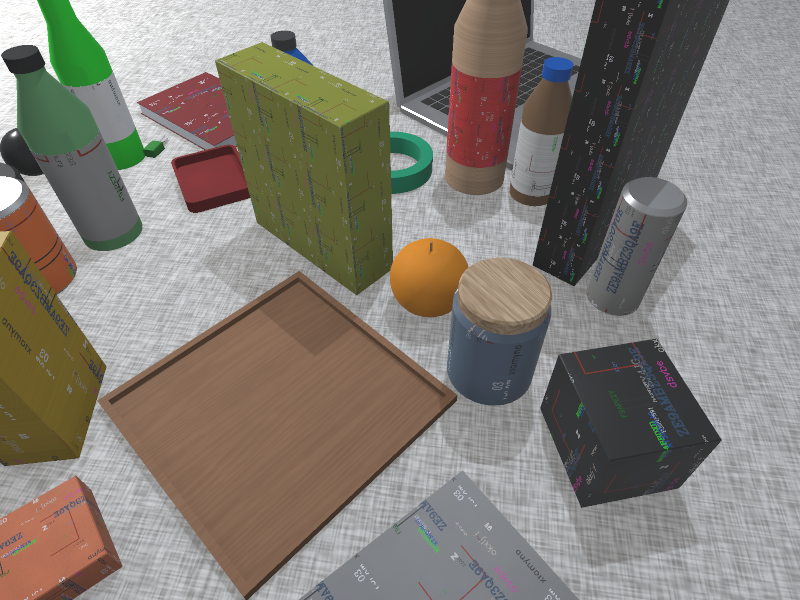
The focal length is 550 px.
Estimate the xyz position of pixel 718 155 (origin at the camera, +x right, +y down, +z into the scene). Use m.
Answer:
(0.429, -0.195, 0.736)

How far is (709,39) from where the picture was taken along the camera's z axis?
1.705 ft

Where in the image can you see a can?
[635,244]

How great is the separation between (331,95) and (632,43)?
0.770 feet

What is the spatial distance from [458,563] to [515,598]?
0.141 ft

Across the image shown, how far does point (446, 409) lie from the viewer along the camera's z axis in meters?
0.474

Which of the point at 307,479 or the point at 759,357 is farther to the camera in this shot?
the point at 759,357

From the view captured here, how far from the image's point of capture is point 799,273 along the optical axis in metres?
0.585

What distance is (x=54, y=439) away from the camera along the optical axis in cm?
42.4

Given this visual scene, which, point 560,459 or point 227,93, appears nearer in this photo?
point 560,459

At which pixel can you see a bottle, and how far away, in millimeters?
(541, 134), 595 millimeters

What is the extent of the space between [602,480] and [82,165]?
0.549 meters

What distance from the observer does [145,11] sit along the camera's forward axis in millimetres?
1090

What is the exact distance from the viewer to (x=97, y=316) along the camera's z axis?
55.2 centimetres

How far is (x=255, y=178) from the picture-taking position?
583 mm

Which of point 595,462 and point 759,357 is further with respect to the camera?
point 759,357

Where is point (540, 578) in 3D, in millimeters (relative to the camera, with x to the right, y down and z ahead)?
(97, 192, 376)

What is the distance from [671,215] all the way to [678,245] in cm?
19.1

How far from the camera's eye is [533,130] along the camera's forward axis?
1.960 ft
